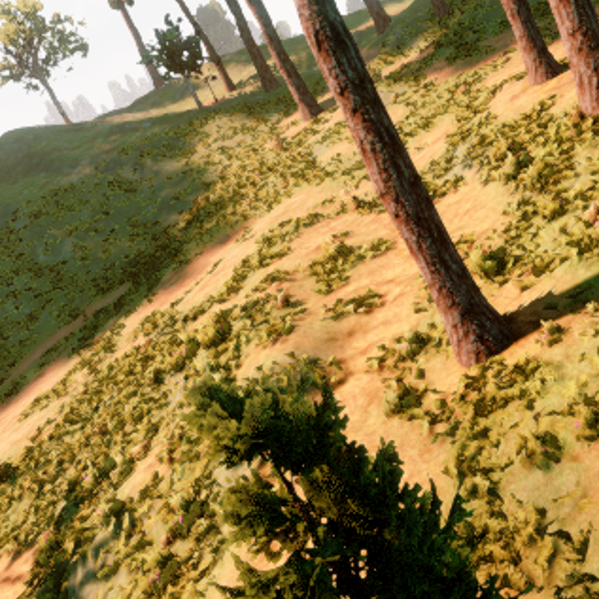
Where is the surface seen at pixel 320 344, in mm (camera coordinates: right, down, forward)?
(421, 752, 10917)

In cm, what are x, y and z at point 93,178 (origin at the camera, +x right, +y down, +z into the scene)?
(-1182, -726, 3629)

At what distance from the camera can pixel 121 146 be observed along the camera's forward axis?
37065mm

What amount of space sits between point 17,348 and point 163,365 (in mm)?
15681

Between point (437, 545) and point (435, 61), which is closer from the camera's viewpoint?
point (437, 545)

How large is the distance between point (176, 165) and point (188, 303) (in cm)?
1798

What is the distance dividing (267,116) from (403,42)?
8682mm

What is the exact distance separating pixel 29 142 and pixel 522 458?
48.0 m

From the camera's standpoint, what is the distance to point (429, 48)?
28.0m

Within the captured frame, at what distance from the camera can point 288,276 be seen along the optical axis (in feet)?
46.2

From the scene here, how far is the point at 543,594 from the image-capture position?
5.38 meters

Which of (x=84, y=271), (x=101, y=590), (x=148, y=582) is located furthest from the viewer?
(x=84, y=271)

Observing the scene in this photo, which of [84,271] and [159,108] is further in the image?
[159,108]

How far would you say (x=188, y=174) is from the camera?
106ft

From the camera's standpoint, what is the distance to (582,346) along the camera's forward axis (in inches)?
281

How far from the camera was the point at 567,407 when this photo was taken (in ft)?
20.9

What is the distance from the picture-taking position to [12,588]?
12.8 meters

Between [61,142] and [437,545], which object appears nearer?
[437,545]

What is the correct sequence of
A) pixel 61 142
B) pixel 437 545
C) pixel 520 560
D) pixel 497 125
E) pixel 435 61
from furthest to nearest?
pixel 61 142 → pixel 435 61 → pixel 497 125 → pixel 520 560 → pixel 437 545

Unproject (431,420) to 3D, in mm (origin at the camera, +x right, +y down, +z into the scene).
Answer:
(1741, 1525, 7876)

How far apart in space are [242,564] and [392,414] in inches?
201

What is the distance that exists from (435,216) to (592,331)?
95.7 inches

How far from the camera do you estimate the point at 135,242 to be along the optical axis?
98.2 feet
